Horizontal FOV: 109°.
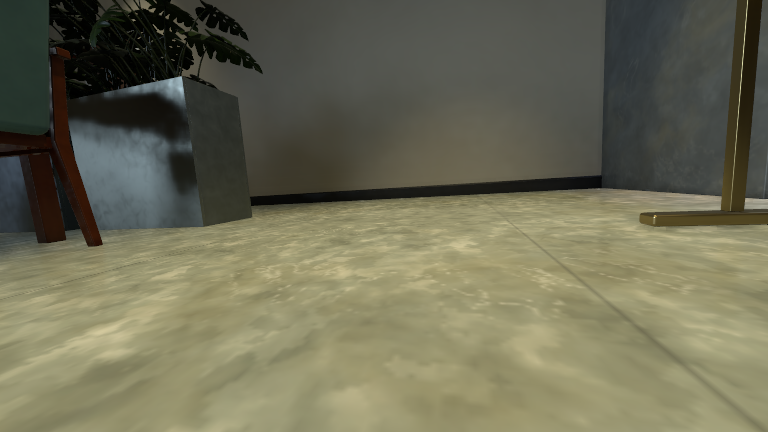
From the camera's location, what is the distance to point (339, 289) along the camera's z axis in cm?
40.7

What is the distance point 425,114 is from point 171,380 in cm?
245.2

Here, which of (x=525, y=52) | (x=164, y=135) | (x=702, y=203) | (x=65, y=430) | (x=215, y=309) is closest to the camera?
(x=65, y=430)

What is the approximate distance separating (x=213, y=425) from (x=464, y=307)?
25.2cm

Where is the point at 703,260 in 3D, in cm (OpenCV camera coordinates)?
(49.1, 6.8, 42.7)

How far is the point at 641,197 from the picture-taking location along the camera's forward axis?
4.357 feet

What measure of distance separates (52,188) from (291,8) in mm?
2369

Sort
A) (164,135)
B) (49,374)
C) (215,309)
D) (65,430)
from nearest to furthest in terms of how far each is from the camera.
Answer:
(65,430) → (49,374) → (215,309) → (164,135)

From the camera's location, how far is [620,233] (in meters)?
0.64

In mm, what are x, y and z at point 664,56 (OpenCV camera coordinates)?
(1473, -838, 1457)

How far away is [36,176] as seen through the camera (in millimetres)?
1080

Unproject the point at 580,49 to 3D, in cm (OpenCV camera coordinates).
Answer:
(146.1, -123.8, 206.3)

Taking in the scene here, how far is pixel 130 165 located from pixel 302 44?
6.172ft

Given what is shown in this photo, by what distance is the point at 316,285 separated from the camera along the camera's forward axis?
43.0cm

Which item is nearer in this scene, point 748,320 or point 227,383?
point 227,383

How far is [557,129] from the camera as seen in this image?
7.109 feet

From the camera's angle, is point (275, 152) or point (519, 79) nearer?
point (519, 79)

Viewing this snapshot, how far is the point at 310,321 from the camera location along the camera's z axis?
1.035ft

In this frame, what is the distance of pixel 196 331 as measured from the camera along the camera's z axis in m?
0.31

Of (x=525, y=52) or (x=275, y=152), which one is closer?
(x=525, y=52)

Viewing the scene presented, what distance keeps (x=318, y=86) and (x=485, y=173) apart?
1723 mm

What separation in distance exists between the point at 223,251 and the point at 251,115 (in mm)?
2545

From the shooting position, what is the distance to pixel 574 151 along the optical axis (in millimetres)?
2158
